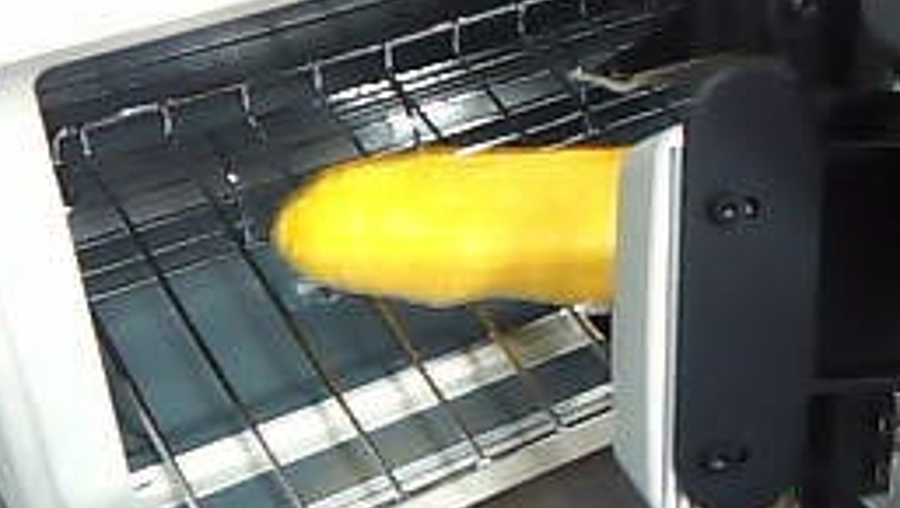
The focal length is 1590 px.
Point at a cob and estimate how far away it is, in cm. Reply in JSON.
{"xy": [453, 229], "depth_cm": 36.2}
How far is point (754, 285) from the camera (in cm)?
25.6
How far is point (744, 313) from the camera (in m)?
0.257
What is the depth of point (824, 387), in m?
0.268
